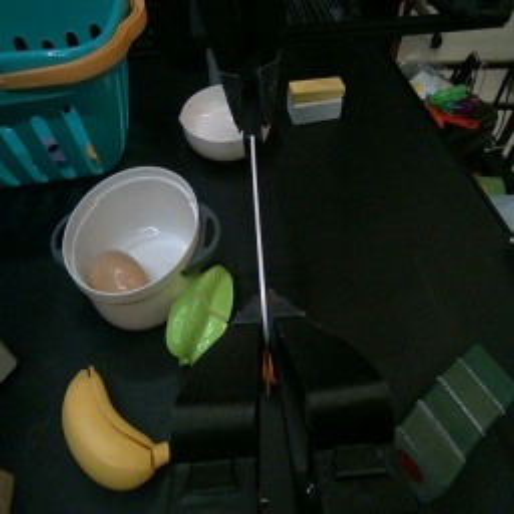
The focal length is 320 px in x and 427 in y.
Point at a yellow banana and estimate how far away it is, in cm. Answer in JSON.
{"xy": [117, 456], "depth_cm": 21.0}
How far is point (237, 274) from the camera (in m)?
0.321
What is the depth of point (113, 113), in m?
0.352
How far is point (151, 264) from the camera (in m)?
0.316
